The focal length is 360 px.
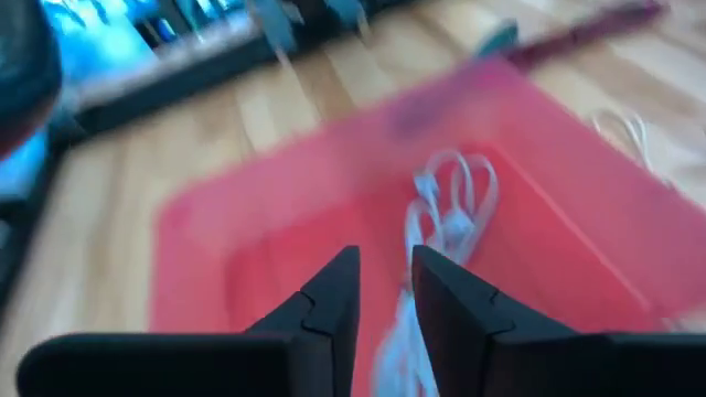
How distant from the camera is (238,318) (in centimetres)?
25.1

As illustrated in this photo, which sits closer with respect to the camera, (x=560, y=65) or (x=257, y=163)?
(x=257, y=163)

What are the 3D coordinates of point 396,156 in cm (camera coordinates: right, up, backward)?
(3.3, 3.8, -28.9)

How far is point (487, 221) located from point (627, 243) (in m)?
0.079

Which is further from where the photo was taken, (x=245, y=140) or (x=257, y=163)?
(x=245, y=140)

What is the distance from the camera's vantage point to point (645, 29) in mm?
323

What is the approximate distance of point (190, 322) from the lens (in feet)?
0.743

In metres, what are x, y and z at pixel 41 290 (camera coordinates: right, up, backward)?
(-0.290, -0.081, -0.326)

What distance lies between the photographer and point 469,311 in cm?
6.6

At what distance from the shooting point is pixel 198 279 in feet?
0.825

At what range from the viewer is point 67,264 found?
339 mm

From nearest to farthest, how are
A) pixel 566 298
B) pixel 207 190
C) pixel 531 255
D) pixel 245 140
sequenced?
pixel 566 298, pixel 531 255, pixel 207 190, pixel 245 140

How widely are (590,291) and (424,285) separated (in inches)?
6.42

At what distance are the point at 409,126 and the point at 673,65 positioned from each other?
0.735 feet

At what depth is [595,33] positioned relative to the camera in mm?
332

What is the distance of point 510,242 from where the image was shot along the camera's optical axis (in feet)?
0.762

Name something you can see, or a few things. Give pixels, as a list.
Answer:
- white USB cable (442, 210)

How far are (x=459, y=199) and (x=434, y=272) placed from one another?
0.185 m
